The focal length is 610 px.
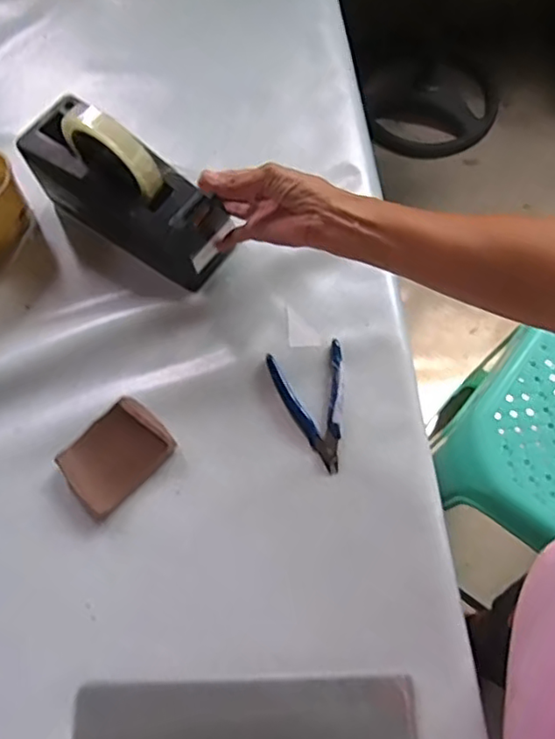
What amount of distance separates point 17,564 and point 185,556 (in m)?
0.139

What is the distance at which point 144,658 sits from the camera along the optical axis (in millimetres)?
503

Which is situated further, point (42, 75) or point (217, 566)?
point (42, 75)

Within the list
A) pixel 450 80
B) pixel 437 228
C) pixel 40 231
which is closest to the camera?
pixel 437 228

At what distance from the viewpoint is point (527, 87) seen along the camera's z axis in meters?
1.791

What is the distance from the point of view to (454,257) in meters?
0.426

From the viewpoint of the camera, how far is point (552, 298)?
0.382 meters

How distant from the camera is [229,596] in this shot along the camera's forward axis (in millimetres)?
517

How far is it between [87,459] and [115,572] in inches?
3.80

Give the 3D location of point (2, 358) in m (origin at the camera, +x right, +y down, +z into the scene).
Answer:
(-0.262, -0.012, 0.600)

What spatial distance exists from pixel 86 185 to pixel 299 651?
1.481 feet

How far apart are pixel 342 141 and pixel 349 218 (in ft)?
0.837

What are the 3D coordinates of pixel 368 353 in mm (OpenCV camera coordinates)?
(87, -16, 571)

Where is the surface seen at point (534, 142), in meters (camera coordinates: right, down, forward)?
(0.739, -0.650, 1.692)

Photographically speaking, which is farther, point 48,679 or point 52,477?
point 52,477

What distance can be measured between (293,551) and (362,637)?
0.279ft

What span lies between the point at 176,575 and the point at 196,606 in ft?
0.100

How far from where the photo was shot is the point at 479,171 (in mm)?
1706

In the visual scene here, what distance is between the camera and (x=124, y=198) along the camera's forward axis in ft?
1.905

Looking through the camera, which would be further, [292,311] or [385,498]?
[292,311]

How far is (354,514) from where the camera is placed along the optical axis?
52.9 cm

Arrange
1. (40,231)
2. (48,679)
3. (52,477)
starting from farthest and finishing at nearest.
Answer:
(40,231) > (52,477) > (48,679)

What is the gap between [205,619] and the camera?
1.681ft
